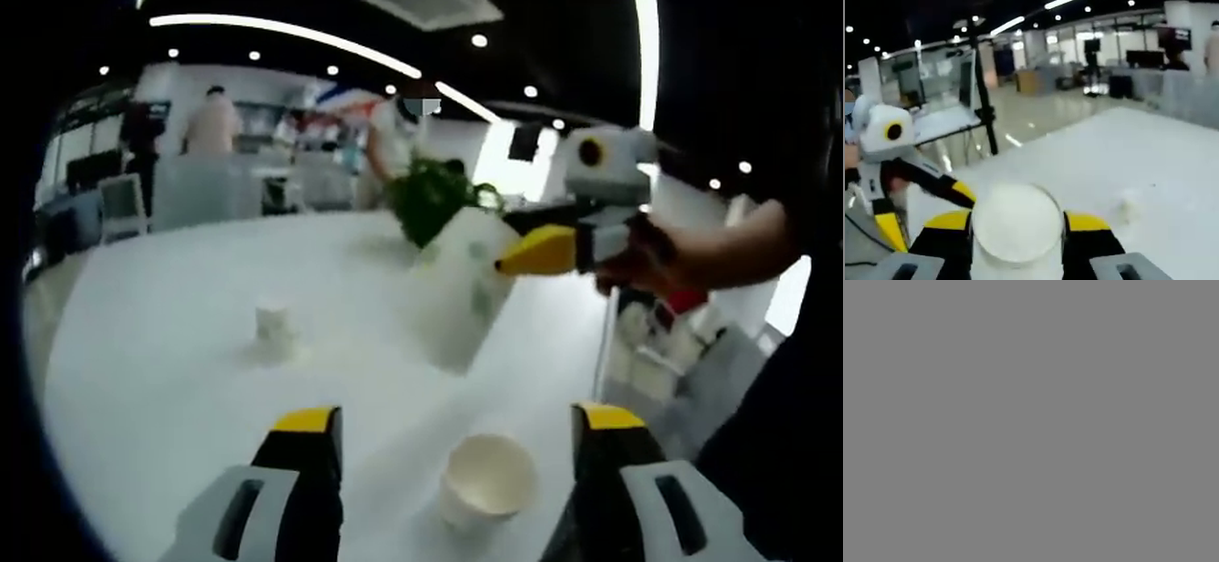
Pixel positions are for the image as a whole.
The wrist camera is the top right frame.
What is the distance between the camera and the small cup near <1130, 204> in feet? Approx. 1.0 feet
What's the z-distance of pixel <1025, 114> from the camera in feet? Approx. 13.4 feet
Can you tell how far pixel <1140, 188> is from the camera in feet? Approx. 1.5 feet
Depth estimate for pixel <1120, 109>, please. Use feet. Approx. 3.5 feet
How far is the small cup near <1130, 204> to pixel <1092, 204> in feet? Approx. 0.4 feet
